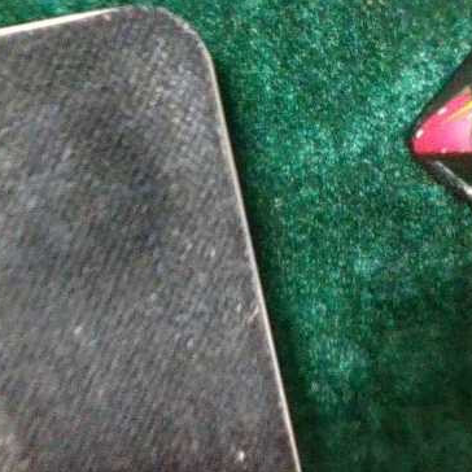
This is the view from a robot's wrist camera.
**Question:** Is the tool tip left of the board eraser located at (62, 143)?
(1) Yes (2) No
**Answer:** 2

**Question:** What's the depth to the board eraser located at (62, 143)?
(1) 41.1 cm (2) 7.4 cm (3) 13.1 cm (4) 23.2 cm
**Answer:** 3

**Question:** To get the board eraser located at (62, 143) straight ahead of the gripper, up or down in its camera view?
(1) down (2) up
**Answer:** 2

